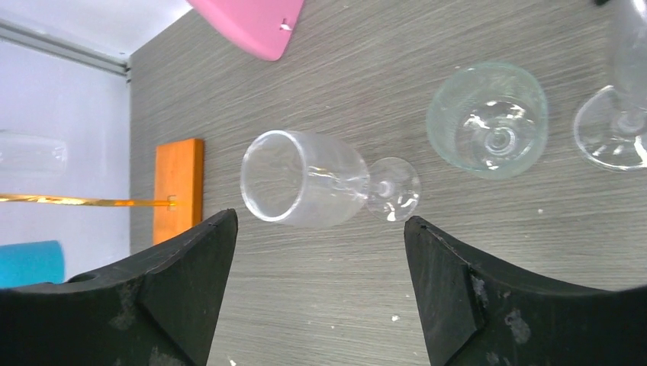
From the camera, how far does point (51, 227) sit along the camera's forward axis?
650mm

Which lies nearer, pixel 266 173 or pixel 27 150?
pixel 266 173

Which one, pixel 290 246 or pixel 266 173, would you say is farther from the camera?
pixel 290 246

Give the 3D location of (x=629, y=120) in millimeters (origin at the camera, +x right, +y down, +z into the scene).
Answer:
(228, -48, 244)

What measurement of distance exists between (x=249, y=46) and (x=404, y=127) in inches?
9.20

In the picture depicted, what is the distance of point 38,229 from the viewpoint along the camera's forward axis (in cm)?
63.4

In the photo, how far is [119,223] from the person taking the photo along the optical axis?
0.752m

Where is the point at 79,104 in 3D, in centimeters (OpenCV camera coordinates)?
(-54.1, -17.5, 71.9)

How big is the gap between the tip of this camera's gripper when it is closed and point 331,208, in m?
0.075

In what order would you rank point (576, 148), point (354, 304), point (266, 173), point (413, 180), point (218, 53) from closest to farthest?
point (266, 173)
point (576, 148)
point (413, 180)
point (354, 304)
point (218, 53)

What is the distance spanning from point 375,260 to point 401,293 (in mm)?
43

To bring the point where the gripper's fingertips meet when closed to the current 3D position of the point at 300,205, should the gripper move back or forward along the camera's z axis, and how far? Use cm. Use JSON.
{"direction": "forward", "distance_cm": 4.7}

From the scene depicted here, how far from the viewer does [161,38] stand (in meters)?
0.662

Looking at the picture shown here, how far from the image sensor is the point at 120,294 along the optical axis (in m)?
0.066

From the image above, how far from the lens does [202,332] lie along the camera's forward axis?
11.1 centimetres

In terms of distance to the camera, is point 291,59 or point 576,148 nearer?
point 576,148

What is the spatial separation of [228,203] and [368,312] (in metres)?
0.268

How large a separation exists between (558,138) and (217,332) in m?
0.502

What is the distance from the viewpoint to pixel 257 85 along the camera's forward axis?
0.485 m

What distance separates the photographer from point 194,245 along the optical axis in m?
0.104

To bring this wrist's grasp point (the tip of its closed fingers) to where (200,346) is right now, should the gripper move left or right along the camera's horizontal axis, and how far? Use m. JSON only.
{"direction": "left", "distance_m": 0.039}

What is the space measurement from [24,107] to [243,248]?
0.556m

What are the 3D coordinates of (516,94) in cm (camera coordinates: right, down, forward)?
(13.8, -6.4, 23.6)

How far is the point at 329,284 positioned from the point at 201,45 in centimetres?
46.4

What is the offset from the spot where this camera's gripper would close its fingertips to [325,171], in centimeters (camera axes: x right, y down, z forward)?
(0.3, -2.4, 5.7)

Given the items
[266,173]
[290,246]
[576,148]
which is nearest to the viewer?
[266,173]

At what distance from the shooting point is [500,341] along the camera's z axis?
2.73 inches
